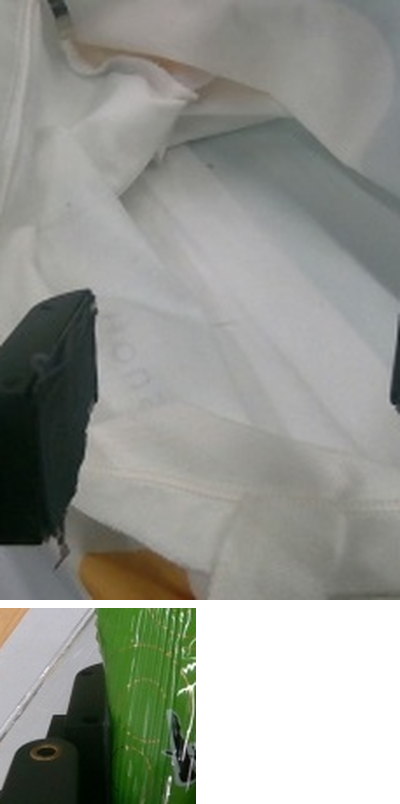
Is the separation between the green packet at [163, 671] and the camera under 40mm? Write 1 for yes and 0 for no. 0
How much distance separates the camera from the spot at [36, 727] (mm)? about 224mm
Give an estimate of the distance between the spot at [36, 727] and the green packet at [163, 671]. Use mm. about 148mm
